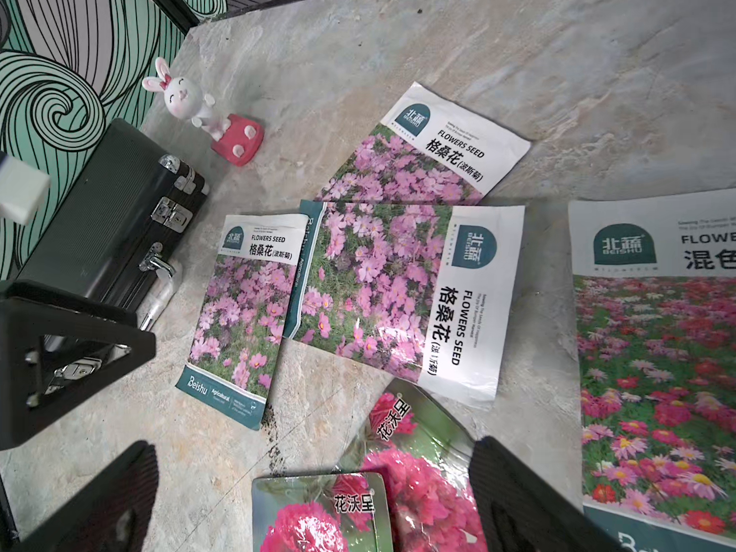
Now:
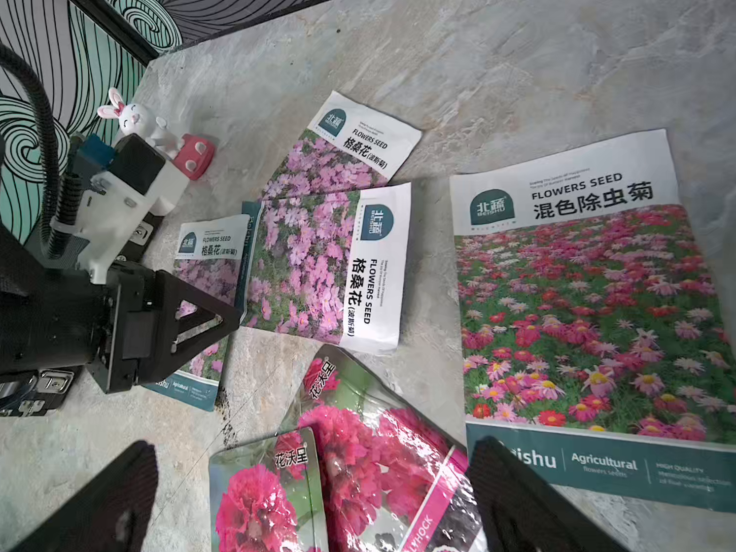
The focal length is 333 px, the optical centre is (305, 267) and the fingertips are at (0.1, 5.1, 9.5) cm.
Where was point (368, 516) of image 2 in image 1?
out of view
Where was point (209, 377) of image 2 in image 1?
[255, 392]
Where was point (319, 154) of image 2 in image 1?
[394, 155]
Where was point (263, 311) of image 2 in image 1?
[320, 327]
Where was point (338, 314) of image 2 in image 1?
[418, 347]
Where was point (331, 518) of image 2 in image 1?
out of view
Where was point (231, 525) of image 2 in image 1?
out of view
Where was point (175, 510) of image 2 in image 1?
[211, 530]
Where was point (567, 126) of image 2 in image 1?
[733, 156]
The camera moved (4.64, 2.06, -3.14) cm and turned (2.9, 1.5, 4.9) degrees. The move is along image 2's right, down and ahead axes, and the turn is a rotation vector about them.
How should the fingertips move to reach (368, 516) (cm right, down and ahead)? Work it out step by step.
Match in image 1: out of view, so can't triangulate
Estimated depth ≈ 19.8 cm
Right of the camera ≈ 3.8 cm
Down from the camera ≈ 13.9 cm
Offset = (right, down, depth) - fingertips = (3.8, 13.9, 19.8) - (0.1, 5.1, 9.5) = (3.7, 8.8, 10.3) cm
Between the fingers? no
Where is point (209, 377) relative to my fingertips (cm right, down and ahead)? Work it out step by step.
Match in image 1: (255, 392)
Lens distortion: small
Corrected for the turn = (255, 392) rotated by (-2.9, -1.5, -4.9) degrees = (257, 416)
Shift in x = 257 - 209 = 48 px
Pixels from centre = 257 - 305 = -48 px
Depth = (focal length · move right - pixels from centre · move ahead) / shift = (333 · 4.64 - (-48) · (-3.14)) / 48 = (1545.12 - 150.72) / 48 = 1394.4 / 48 = 29.1 cm
Right of the camera ≈ -8.4 cm
Down from the camera ≈ 9.0 cm
Offset = (right, down, depth) - fingertips = (-8.4, 9.0, 29.1) - (0.1, 5.1, 9.5) = (-8.5, 3.9, 19.6) cm
Between the fingers? no
